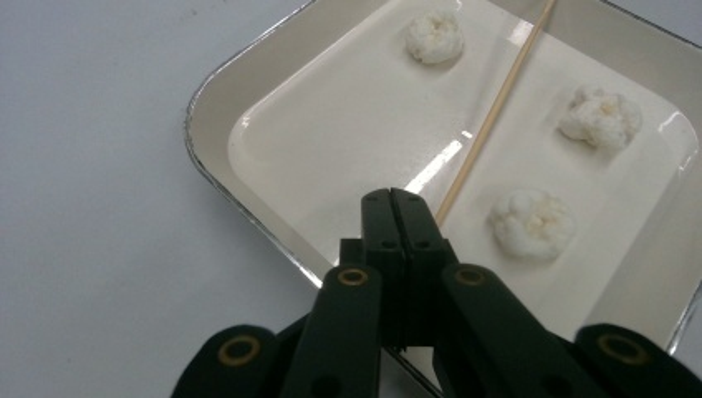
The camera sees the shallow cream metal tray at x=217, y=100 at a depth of 12.2 centimetres.
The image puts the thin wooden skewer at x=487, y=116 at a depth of 13.4 centimetres.
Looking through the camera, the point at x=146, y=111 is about 13.8 centimetres away.
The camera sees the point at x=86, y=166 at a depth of 12.8 centimetres.
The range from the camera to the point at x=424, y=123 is 13.3 centimetres.
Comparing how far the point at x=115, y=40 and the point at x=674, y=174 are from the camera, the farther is the point at x=115, y=40.
